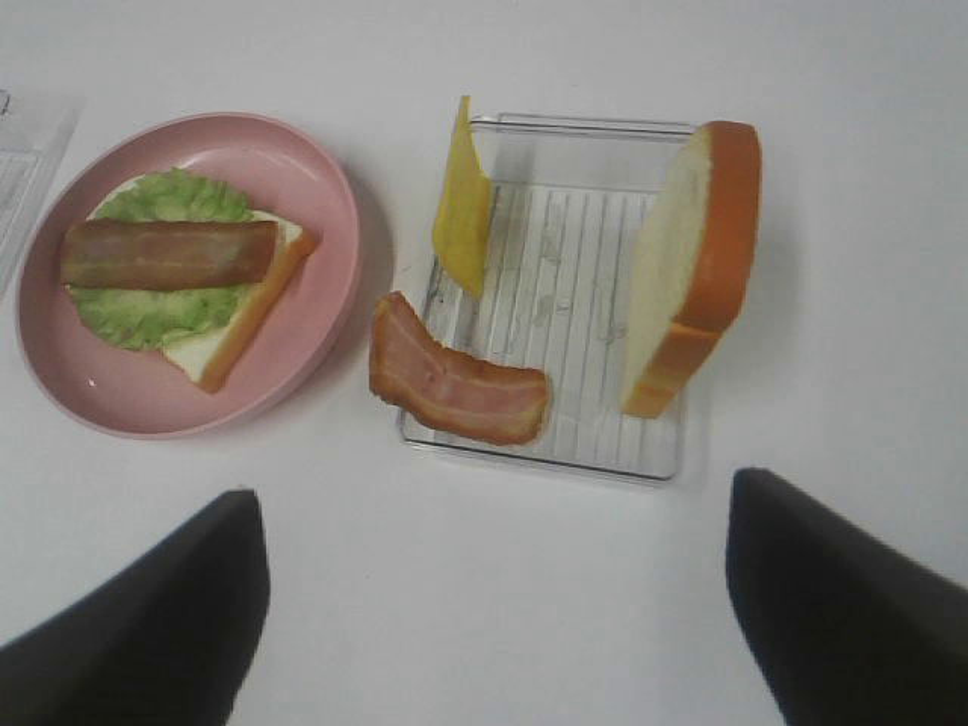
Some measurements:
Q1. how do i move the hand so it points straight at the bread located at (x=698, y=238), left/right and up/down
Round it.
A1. Right by 9 cm / up by 0 cm

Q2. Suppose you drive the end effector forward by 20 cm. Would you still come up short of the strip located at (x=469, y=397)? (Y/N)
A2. Y

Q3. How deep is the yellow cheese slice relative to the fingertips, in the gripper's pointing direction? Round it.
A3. 31 cm

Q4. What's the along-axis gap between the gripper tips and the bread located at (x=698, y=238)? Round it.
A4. 18 cm

